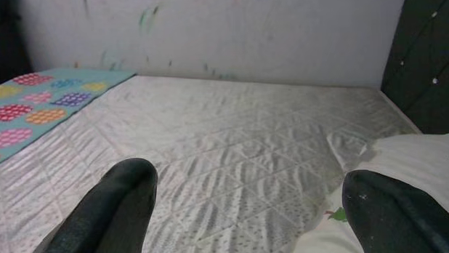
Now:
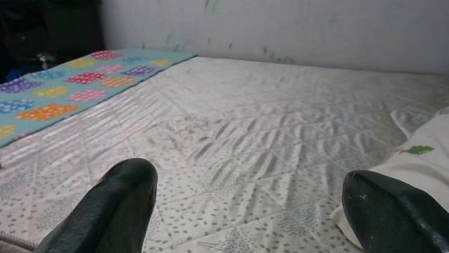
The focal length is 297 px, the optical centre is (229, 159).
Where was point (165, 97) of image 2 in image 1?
[100, 135]
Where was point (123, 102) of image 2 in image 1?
[52, 145]
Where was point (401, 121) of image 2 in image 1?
[336, 147]
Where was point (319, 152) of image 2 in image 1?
[259, 196]
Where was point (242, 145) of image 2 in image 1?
[182, 195]
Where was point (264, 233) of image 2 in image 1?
out of view
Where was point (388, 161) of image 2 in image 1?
[317, 226]
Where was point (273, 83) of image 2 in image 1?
[215, 108]
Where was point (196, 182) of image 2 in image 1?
hidden
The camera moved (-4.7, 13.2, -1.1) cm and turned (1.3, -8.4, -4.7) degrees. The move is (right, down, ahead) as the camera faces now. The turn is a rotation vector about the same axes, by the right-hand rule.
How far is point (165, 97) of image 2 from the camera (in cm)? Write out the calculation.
Match in image 1: (100, 135)
Lens distortion: small
With the camera's turn undone = (100, 135) rotated by (-1.3, 8.4, 4.7) degrees = (151, 135)
Disparity in y = 135 − 97 = 38 px
Pixels from centre = 135 − 159 = -24 px
Depth = (focal length × move down − pixels from centre × move ahead) / disparity = (297 × 13.2 − (-24) × (-1.1)) / 38 = (3920.4 − 26.4) / 38 = 3894 / 38 = 102.5 cm
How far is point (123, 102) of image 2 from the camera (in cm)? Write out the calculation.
Match in image 1: (52, 145)
Lens distortion: small
With the camera's turn undone = (52, 145) rotated by (-1.3, 8.4, 4.7) degrees = (108, 141)
Disparity in y = 141 − 102 = 39 px
Pixels from centre = 141 − 159 = -18 px
Depth = (focal length × move down − pixels from centre × move ahead) / disparity = (297 × 13.2 − (-18) × (-1.1)) / 39 = (3920.4 − 19.8) / 39 = 3900.6 / 39 = 100.0 cm
